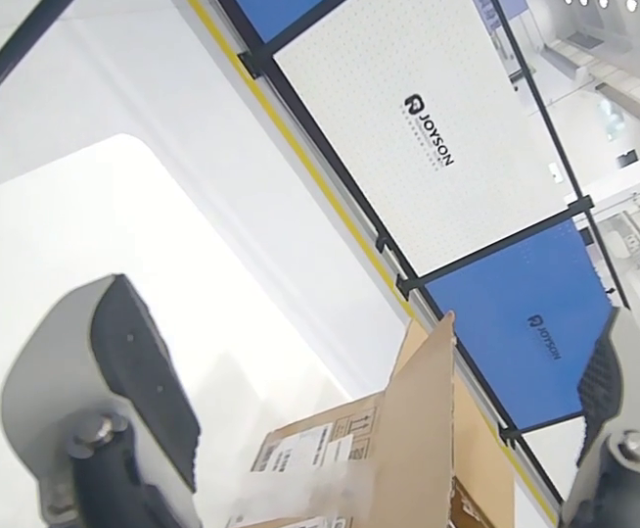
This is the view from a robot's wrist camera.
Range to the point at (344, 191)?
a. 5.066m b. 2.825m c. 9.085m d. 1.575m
b
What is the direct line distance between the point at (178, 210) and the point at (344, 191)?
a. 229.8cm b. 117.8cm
a
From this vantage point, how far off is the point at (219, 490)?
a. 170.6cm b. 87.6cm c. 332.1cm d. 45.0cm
d
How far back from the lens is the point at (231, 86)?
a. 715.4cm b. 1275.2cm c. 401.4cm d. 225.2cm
d
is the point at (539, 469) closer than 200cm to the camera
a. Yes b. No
b
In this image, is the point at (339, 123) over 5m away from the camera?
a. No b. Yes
a
